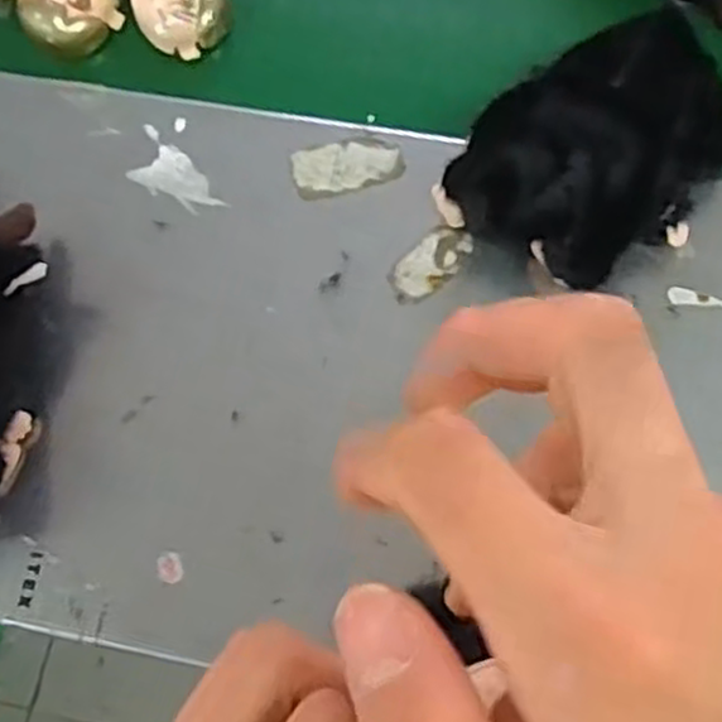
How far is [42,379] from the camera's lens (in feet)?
1.281

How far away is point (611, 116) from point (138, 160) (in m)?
0.209

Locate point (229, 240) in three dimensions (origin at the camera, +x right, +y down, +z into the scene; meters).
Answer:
(-0.057, -0.053, 0.408)

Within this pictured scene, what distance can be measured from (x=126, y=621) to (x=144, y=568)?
21mm

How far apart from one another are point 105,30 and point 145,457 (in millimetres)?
233

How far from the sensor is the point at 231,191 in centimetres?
41.7

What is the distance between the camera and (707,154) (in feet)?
1.217

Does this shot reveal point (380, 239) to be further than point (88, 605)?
Yes

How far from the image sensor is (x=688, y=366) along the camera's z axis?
0.364 metres

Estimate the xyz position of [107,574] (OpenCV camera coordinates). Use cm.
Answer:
(-9.8, 8.4, 36.4)

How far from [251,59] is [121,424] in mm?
207

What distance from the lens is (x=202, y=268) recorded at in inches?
15.90

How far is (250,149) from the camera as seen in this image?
1.375 ft

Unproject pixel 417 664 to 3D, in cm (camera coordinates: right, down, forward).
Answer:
(1.0, 5.1, 15.3)

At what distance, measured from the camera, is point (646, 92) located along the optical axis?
14.56 inches

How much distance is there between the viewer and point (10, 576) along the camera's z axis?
368mm

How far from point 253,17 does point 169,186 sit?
0.393 feet

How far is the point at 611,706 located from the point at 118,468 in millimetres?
272

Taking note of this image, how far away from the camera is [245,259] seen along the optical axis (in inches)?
15.86
